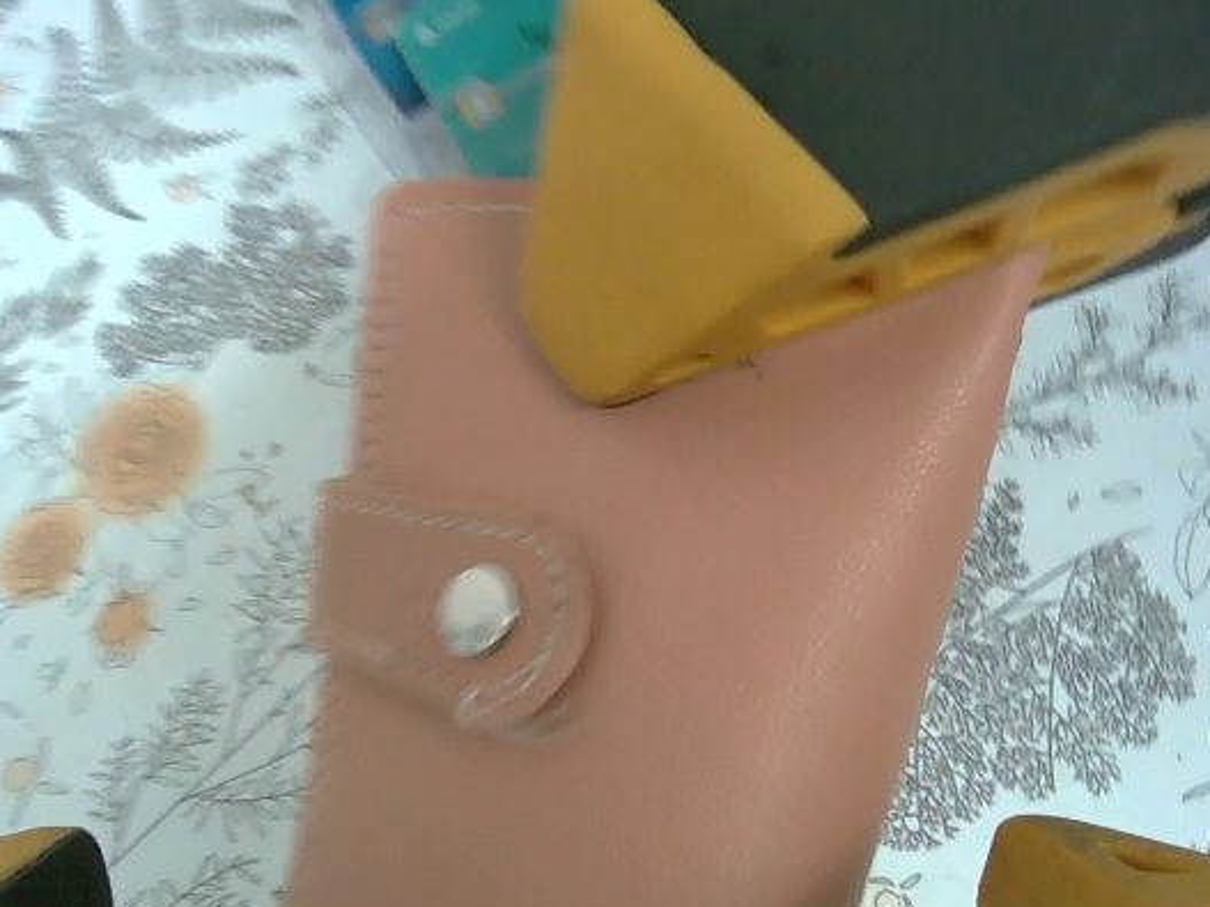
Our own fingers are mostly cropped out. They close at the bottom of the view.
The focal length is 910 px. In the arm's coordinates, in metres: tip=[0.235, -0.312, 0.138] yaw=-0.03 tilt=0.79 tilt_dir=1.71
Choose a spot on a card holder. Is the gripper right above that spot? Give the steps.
Card holder: at (671, 673)
Where the gripper would land: (542, 869)
Offset right in the image ≈ 0.014 m
Offset up in the image ≈ 0.018 m
Image right, in the arm's axes = (cos(yaw), sin(yaw)) = (cos(-0.03), sin(-0.03)) = (1.000, -0.030)
Image up, in the arm's axes = (-sin(yaw), cos(yaw)) = (0.030, 1.000)
Move = offset right · image right + offset up · image up = 0.014 · (1.000, -0.030) + 0.018 · (0.030, 1.000) = (0.015, 0.018) m
Goal = tip + move = (0.235, -0.312) + (0.015, 0.018) = (0.250, -0.294) m
Length of the move = √(0.015² + 0.018²) = 0.023 m
Lined up (within 0.02 m)? 0.023 ≥ 0.02, so no
